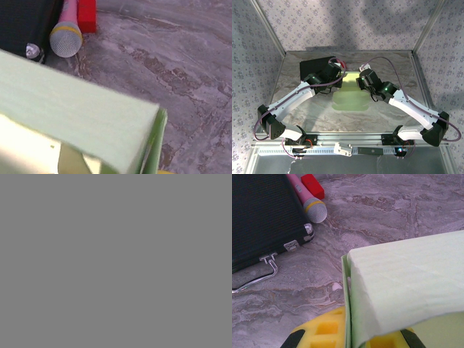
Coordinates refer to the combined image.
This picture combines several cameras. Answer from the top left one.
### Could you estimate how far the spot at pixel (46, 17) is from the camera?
I'd estimate 0.385 metres.

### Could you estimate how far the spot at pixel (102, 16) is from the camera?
I'd estimate 0.473 metres.

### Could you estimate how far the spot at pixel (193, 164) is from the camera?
I'd estimate 0.357 metres.

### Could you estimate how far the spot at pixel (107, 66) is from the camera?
I'd estimate 0.422 metres.

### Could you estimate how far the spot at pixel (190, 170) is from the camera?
I'd estimate 0.352 metres.

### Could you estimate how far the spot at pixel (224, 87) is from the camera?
I'd estimate 0.420 metres.

